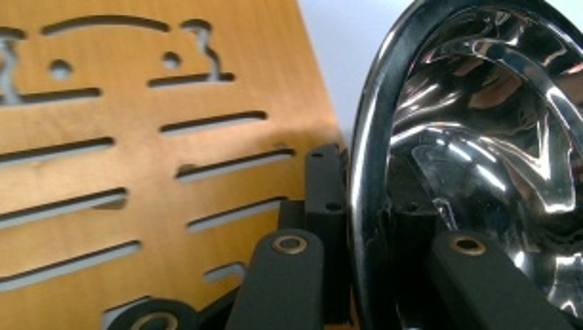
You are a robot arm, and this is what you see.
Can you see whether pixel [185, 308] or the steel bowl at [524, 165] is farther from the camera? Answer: The steel bowl at [524, 165]
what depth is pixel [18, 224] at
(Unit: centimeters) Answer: Approx. 10.6 cm
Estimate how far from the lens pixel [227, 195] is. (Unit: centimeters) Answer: Approx. 13.0 cm
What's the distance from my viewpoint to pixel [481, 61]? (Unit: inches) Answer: Approx. 6.1 in
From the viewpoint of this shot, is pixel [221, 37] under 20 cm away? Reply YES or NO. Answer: YES
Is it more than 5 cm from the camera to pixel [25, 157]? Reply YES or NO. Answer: YES
